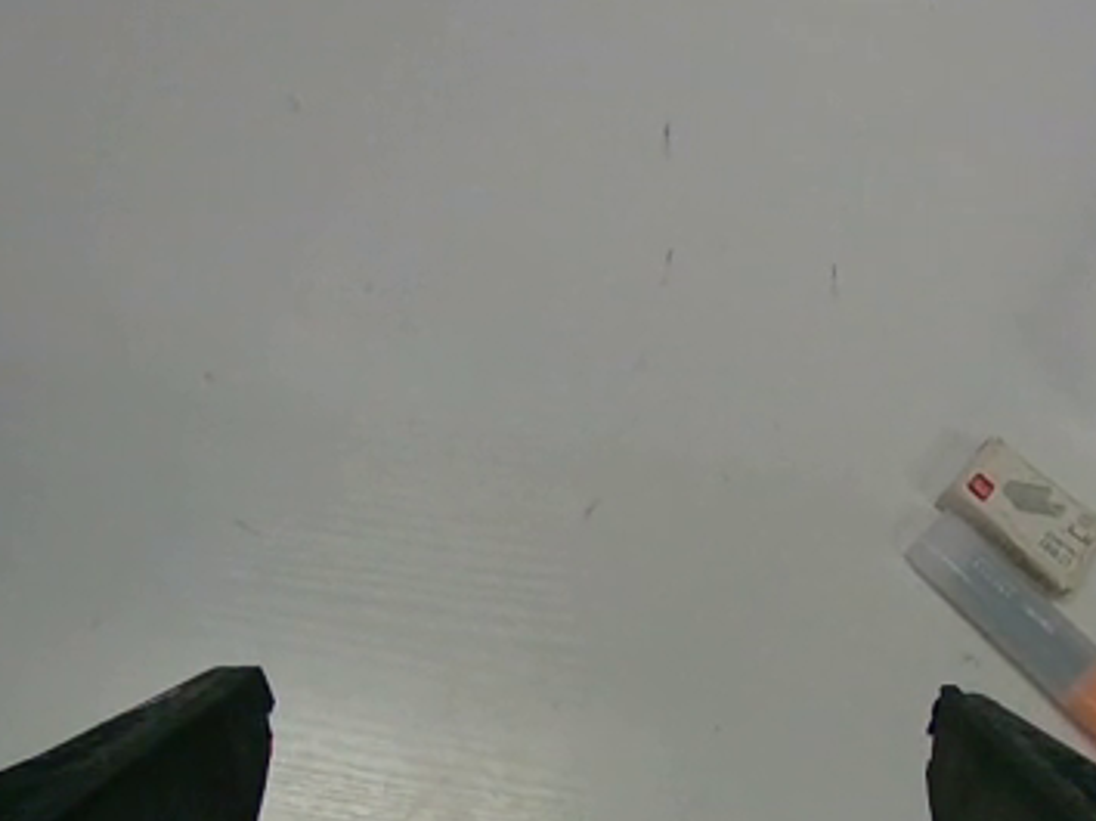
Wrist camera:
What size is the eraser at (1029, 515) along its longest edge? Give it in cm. I'd put the eraser at (1029, 515) at 5.3 centimetres.
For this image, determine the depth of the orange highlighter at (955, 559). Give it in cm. The camera is 42.3 centimetres from the orange highlighter at (955, 559).
